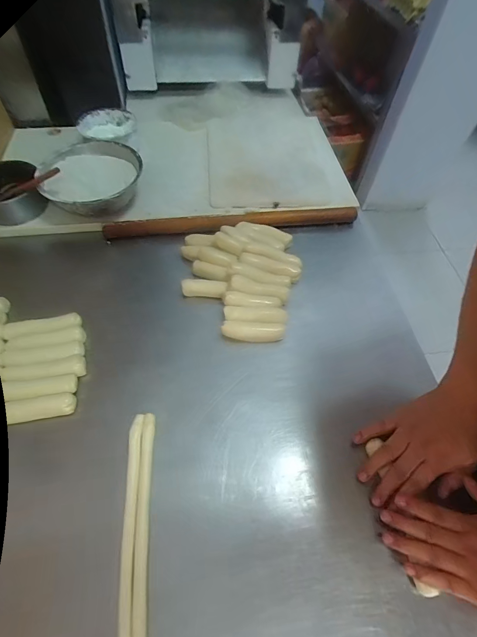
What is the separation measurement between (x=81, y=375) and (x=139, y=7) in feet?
3.03

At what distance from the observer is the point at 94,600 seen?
388 mm

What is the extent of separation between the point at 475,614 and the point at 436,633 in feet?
0.17

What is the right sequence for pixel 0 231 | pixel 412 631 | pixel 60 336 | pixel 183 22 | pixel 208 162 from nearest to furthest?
pixel 412 631 < pixel 60 336 < pixel 0 231 < pixel 208 162 < pixel 183 22

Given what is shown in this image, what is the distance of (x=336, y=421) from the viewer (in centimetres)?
50.4

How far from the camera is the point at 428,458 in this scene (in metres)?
0.43

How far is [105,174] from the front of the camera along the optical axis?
744 mm

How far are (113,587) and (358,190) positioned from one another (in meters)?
2.08

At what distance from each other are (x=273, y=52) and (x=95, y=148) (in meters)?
0.58

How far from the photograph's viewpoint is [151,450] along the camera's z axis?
0.47 m

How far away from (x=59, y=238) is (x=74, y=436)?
42.8 centimetres

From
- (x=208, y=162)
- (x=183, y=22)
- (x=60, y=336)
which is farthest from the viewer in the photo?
(x=183, y=22)

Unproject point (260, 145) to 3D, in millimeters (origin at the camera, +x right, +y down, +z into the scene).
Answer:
(56, -442, 883)

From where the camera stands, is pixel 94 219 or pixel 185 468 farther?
pixel 94 219

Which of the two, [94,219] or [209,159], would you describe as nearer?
[94,219]

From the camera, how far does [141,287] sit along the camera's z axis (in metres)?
0.64

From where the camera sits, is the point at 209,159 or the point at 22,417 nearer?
the point at 22,417

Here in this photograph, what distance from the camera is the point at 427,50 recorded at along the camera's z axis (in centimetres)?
141.7

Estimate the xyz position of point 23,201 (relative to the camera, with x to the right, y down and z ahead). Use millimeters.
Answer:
(-422, -230, 680)

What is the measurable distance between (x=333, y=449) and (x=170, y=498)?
22.8 centimetres

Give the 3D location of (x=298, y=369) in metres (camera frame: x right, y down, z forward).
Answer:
(0.097, 0.081, 0.553)

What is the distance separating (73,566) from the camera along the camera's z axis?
15.82 inches

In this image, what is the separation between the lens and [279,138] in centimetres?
89.7
